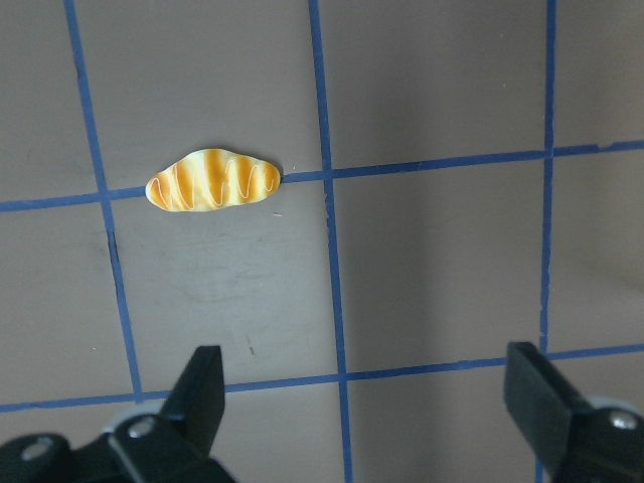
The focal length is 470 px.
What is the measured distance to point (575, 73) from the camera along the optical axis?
48.8 centimetres

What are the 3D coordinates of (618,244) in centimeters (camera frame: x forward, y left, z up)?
(53.0, -32.5, -0.5)

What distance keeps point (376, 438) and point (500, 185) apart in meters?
0.334

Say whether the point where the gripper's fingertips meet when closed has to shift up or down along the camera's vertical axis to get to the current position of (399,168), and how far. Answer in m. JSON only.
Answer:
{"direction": "up", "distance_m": 0.115}

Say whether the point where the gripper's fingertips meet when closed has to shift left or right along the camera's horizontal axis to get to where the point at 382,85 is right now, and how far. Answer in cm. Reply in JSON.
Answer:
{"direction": "right", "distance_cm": 4.3}

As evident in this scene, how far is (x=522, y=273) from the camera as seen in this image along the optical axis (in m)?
0.534

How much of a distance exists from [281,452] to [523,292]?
34.7cm

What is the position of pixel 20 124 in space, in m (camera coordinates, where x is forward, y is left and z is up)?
(0.480, 0.317, 0.119)

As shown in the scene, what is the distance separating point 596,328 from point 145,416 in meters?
0.576

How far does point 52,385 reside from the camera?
1.791 ft

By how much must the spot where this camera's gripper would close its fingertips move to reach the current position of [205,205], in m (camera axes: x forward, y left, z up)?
(0.327, 0.140, 0.074)

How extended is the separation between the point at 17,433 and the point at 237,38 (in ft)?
1.713

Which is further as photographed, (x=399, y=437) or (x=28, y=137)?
(x=399, y=437)

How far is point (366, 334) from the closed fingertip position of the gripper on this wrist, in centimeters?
39.4

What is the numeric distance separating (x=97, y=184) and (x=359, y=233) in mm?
284

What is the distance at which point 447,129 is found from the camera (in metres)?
0.496

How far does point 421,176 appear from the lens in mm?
506

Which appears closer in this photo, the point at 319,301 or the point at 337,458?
the point at 319,301

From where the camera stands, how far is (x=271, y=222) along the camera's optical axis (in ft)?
1.680

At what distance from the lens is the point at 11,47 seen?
46.4cm

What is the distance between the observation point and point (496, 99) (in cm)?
49.1

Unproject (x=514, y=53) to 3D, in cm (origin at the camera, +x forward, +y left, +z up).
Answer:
(48.1, -18.9, 19.1)

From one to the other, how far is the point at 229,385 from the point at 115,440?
19.01 inches

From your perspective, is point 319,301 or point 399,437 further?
point 399,437

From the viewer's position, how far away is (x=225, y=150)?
1.585 ft
